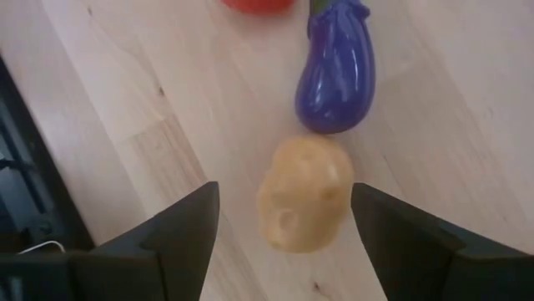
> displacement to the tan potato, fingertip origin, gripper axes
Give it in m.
The tan potato is 0.006 m right, 0.006 m down and 0.004 m forward.
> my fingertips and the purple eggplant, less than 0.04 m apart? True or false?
false
